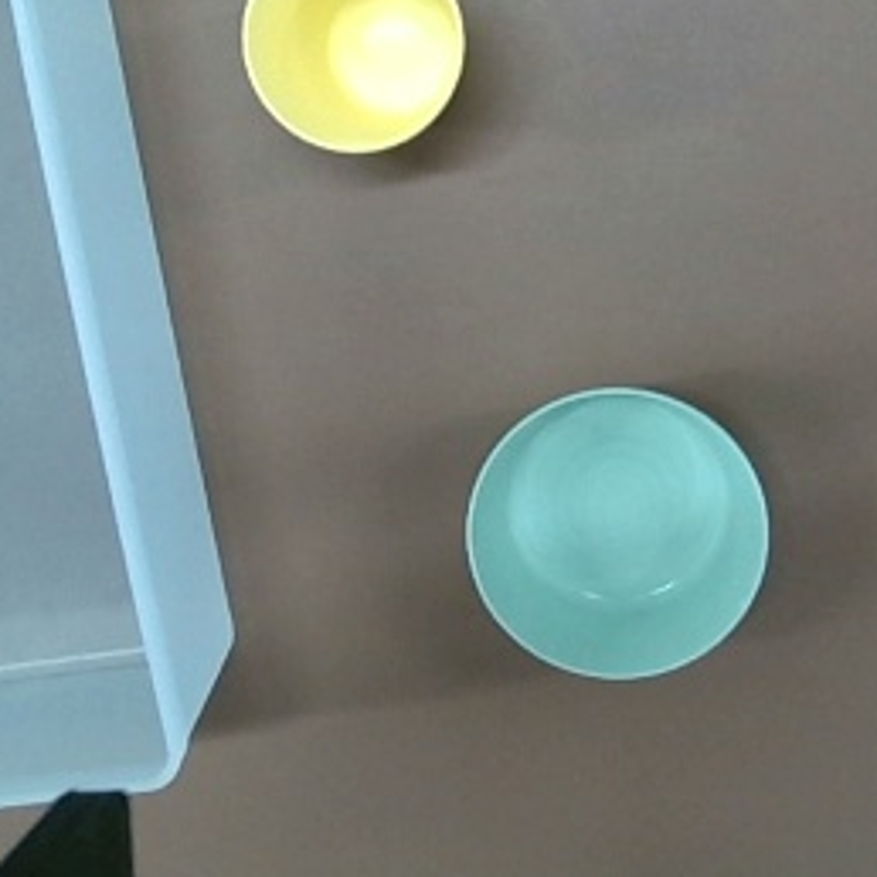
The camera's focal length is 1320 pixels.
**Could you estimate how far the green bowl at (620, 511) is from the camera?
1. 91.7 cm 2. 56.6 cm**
2.

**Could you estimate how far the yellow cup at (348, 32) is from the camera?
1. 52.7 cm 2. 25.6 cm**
1.

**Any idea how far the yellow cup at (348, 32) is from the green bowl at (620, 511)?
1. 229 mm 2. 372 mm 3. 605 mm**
1.

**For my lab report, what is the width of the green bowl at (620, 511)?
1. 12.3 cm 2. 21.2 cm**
1.

